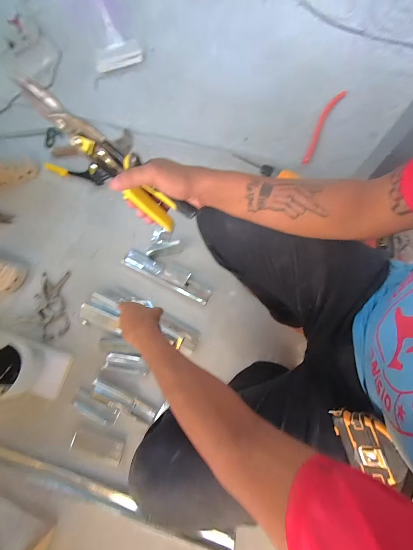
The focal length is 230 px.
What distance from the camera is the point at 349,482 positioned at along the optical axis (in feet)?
0.526

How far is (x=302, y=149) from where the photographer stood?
2.804 feet

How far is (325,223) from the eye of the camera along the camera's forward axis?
1.080 feet

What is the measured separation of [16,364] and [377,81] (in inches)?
63.38

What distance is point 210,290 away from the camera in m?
0.711

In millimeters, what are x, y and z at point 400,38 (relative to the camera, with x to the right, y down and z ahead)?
(822, -1004, 980)

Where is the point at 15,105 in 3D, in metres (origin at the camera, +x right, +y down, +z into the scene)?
(-0.795, -0.707, 0.960)

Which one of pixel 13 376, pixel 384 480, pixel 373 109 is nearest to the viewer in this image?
pixel 384 480

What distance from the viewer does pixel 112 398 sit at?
641 mm

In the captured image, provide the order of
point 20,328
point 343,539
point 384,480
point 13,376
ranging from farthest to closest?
1. point 20,328
2. point 13,376
3. point 384,480
4. point 343,539

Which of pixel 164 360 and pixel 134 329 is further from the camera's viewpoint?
pixel 134 329

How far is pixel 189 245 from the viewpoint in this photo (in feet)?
2.415

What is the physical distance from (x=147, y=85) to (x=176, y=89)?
124mm

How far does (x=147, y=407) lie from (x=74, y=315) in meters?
0.364

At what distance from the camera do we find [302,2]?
105.5 centimetres

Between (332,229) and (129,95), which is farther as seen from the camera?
(129,95)

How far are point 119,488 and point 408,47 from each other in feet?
6.149

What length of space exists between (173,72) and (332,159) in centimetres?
77.7

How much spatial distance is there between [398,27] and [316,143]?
0.744 meters

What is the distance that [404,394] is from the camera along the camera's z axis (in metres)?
0.228

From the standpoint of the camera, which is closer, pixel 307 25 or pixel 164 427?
pixel 164 427

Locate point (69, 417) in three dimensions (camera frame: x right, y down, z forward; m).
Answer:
(-0.383, 0.397, 0.644)

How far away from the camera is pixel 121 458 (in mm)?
607
